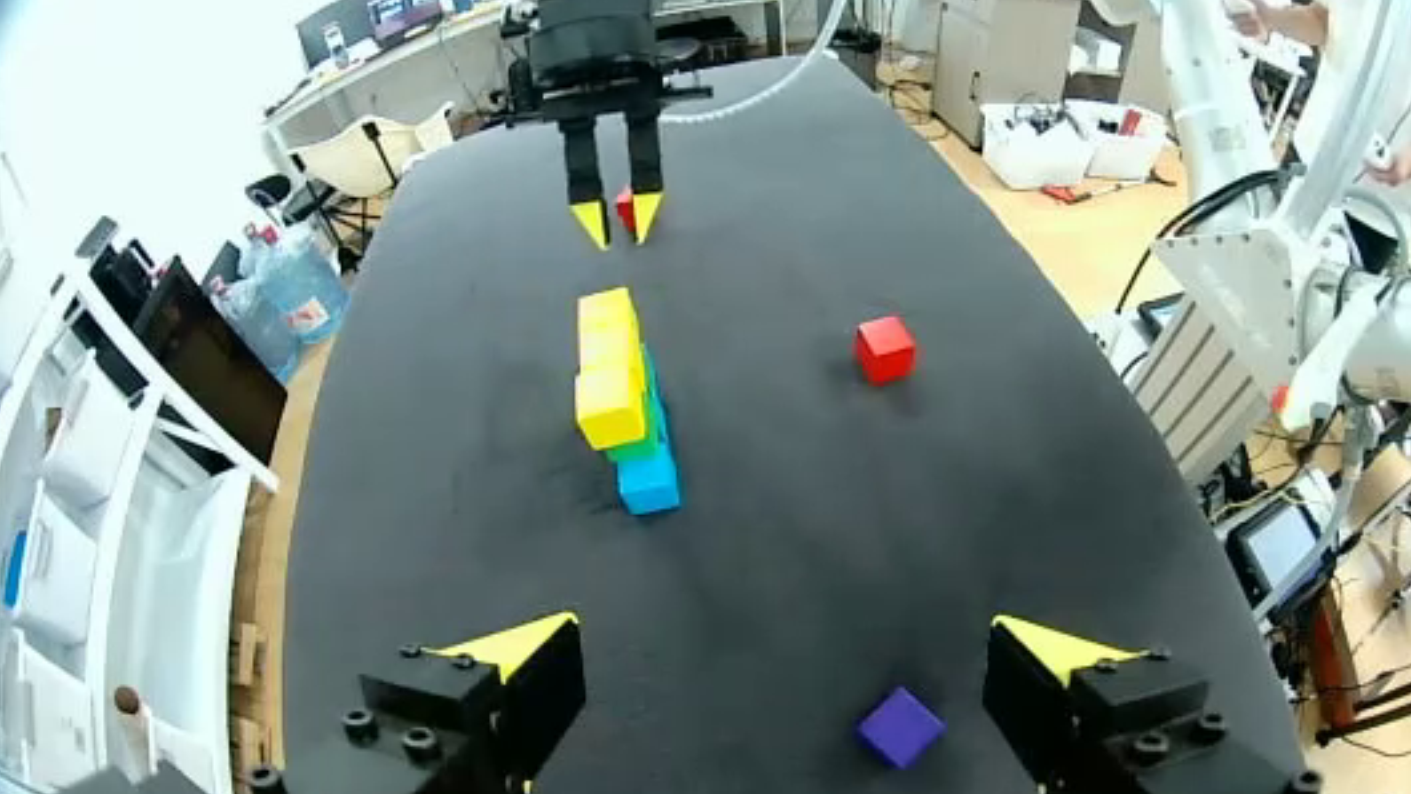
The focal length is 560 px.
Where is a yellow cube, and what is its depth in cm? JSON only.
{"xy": [605, 393], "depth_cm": 27.8}
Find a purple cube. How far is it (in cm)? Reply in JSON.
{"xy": [901, 728], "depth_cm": 23.4}
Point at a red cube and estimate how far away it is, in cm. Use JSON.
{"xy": [882, 339], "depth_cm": 36.8}
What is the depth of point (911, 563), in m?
0.312
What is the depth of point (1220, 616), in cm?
26.9
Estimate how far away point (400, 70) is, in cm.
212.6
